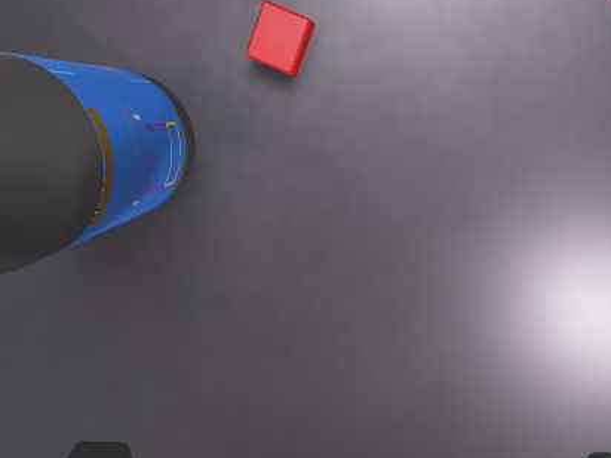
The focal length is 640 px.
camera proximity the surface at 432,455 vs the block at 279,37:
The block at 279,37.
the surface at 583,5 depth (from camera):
28.7 cm.
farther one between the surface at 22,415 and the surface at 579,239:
The surface at 22,415.
